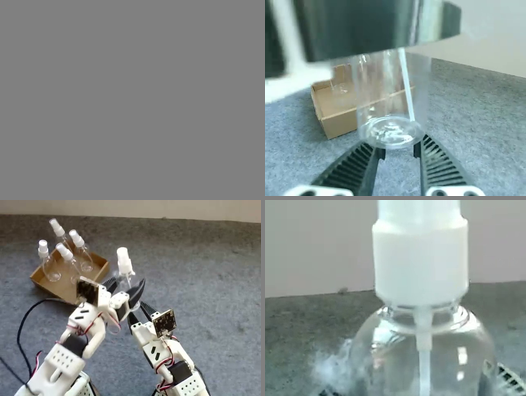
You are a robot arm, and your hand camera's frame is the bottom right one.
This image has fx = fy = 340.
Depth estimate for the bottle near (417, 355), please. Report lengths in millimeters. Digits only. 87
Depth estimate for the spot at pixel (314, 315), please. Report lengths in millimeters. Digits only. 445
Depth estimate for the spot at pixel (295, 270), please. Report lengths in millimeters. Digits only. 449
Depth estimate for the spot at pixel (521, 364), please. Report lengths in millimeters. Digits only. 433
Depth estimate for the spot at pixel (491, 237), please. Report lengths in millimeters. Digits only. 569
